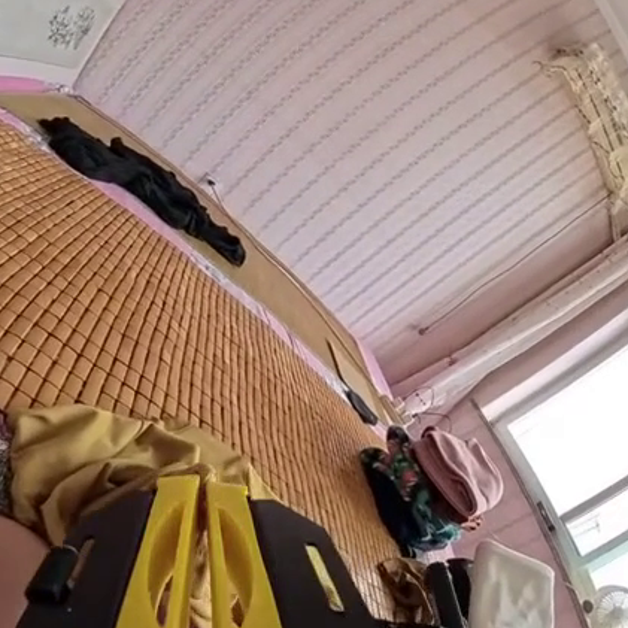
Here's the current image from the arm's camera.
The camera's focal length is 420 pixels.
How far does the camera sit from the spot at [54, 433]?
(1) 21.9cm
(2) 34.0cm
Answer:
2
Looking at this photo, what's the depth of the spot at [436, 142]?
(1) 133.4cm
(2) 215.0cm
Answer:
2
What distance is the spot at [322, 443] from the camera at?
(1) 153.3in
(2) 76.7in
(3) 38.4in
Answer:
3
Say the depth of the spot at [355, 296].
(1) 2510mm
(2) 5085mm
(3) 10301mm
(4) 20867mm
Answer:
1
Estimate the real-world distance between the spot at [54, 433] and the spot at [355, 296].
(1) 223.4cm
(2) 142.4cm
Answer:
1
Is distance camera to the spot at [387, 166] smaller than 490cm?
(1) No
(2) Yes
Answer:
2
